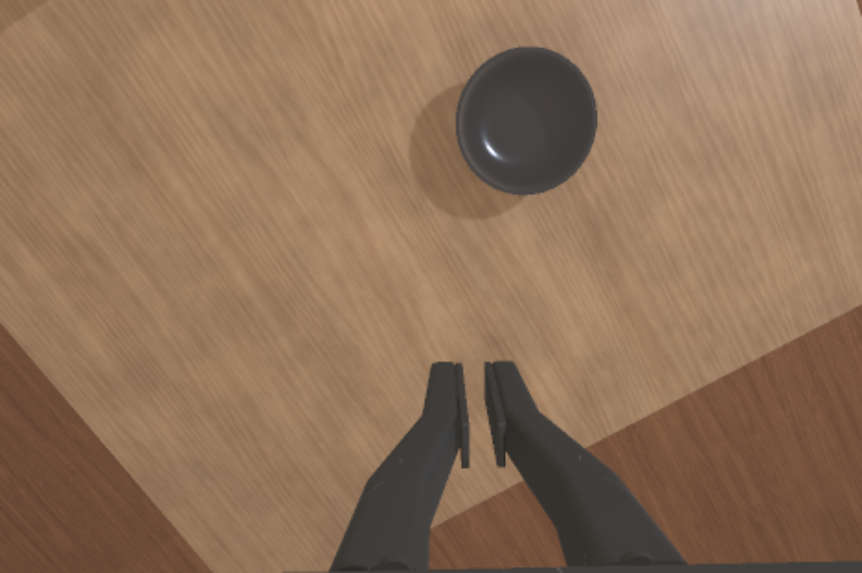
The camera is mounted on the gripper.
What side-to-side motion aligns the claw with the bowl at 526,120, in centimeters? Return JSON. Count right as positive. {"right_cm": 5.6}
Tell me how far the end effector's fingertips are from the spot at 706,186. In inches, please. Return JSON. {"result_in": 13.1}
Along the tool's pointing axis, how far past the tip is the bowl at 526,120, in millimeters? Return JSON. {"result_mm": 250}
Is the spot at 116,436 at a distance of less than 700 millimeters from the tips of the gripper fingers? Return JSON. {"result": true}
